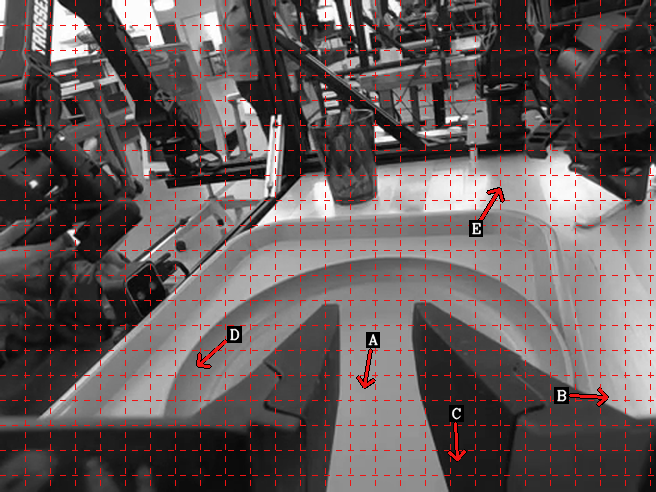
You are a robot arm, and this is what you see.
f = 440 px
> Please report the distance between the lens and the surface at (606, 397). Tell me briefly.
About 9.9 in from the camera.
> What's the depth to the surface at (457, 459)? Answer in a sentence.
The depth is 3.0 in.
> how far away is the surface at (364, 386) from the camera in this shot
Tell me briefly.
Somewhere near 11.6 in.
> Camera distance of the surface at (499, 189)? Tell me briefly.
Around 22.1 in.
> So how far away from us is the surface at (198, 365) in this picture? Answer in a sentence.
I'd say 12.5 in.
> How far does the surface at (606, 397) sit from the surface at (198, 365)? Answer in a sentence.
My estimate is 10.5 in.
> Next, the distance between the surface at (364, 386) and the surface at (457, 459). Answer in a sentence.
My estimate is 8.8 in.
